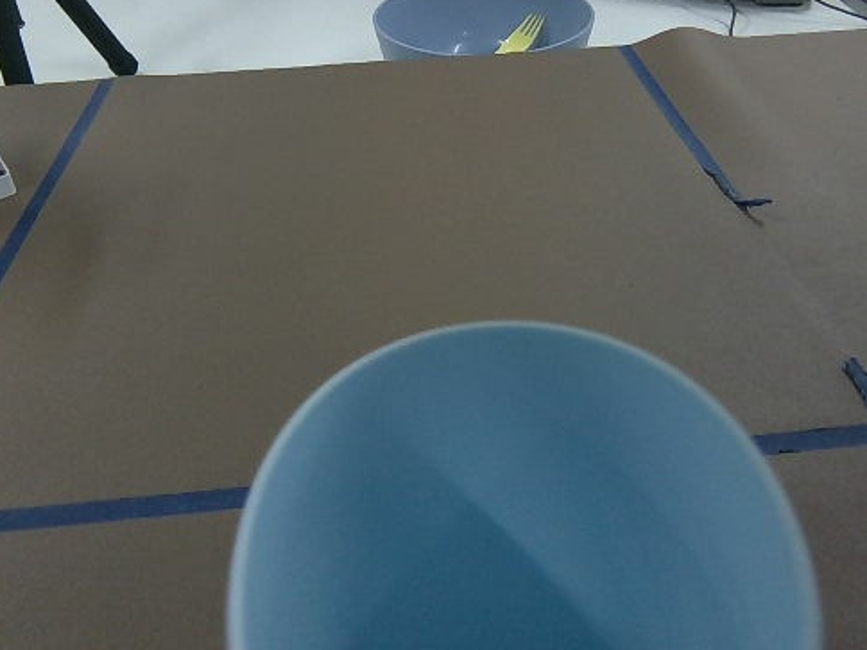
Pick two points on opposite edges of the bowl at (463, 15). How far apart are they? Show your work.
Real span ~ 19.7 cm
Edge pixels: (373, 22), (591, 10)
Span in the image = sqrt((591 - 373)**2 + (22 - 10)**2) = 218 px
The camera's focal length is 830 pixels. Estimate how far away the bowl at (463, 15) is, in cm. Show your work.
Depth = focal length * real span / span in the image = 830 * 19.7 / 218 = 75.0 cm
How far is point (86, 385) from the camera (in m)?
0.367
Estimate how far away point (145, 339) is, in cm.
39.2
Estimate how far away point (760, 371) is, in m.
0.363
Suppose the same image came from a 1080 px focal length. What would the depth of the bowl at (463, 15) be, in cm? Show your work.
Depth = focal length * real span / span in the image = 1080 * 19.7 / 218 = 97.6 cm
